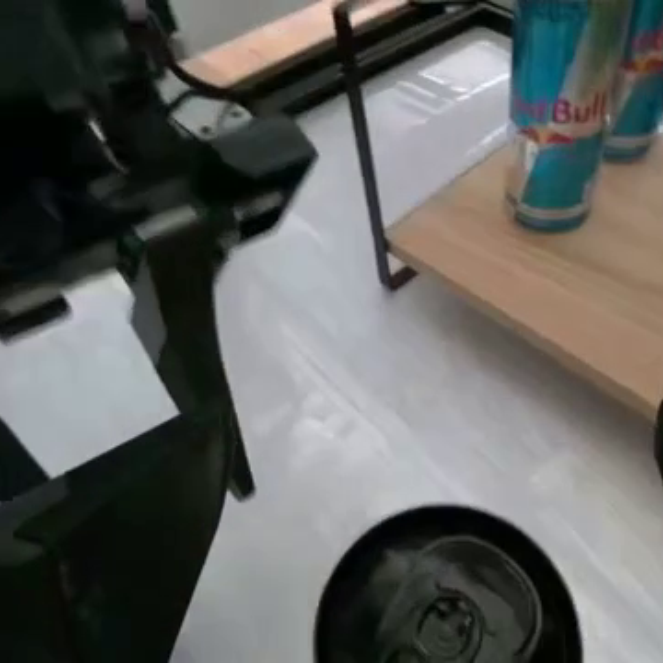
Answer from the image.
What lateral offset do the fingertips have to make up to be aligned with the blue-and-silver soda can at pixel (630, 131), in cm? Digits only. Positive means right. +13
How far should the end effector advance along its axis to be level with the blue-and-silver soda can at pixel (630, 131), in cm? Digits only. 29
